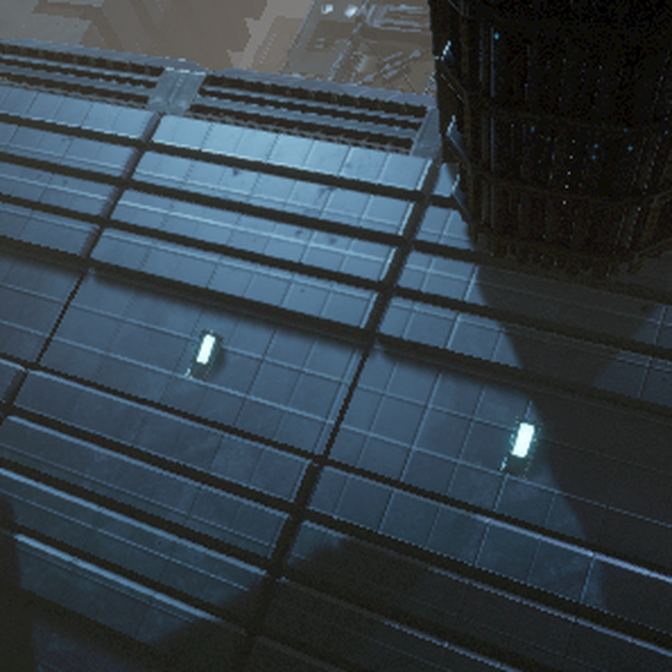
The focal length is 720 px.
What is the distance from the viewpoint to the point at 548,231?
11.2 meters

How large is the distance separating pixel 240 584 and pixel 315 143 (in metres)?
8.33

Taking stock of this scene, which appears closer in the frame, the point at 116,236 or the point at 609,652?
the point at 609,652

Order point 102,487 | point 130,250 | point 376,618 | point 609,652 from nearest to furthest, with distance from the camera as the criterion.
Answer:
point 609,652
point 376,618
point 102,487
point 130,250

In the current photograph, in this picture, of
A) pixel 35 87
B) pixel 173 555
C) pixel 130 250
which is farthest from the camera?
pixel 35 87

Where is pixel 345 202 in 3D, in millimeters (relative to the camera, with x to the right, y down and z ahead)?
(136, -2327, 13607)

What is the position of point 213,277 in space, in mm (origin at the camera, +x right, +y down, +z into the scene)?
(-2256, -994, 13444)

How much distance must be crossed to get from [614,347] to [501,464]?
261 centimetres

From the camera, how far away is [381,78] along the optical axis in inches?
1278

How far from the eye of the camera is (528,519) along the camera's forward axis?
10.6 meters

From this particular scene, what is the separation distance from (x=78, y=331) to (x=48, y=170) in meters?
4.11

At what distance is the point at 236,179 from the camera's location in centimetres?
1437

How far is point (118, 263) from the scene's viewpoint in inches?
552

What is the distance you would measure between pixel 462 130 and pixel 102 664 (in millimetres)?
9761

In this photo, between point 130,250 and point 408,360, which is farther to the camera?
point 130,250

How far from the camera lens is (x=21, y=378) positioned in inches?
528

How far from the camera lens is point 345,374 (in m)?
12.3

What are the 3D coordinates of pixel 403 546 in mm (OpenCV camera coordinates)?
(1006, 3195, 10572)

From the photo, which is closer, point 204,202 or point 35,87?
point 204,202

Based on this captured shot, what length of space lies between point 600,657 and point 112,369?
9369 millimetres

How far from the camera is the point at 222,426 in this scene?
12448 mm

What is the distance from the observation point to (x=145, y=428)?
12283mm

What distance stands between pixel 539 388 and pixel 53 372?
8898mm
